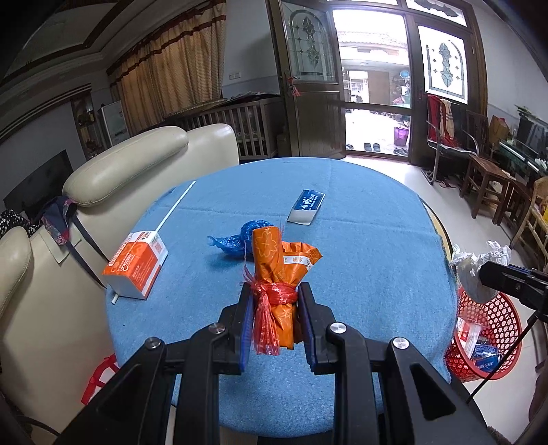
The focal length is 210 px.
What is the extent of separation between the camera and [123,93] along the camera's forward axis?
2.61 meters

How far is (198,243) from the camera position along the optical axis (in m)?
0.45

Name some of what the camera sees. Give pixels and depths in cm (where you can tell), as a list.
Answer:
- blue-clothed round table (360, 274): 32.9 cm
- red mesh basket (496, 328)
- orange-and-white carton (136, 269): 31.8 cm
- white straw (176, 203): 63.2 cm

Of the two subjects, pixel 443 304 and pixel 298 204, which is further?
pixel 298 204

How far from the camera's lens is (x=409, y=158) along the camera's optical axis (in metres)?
2.22

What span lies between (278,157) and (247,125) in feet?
1.68

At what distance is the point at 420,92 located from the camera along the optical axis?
1.58m

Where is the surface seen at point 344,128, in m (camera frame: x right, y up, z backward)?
(0.881, 1.334, -2.296)

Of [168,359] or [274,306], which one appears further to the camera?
[274,306]

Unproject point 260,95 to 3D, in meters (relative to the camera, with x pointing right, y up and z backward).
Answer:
(-0.138, 1.450, -1.832)

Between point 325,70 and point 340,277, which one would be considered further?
point 325,70

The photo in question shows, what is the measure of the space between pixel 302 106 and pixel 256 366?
207.4 centimetres

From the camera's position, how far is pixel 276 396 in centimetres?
19.7

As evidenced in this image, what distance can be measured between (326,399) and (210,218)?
1.548 feet

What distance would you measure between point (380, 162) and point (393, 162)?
0.18 metres

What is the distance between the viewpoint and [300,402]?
186 millimetres

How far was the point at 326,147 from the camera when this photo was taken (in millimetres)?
2220

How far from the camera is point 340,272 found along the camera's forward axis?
33.7cm
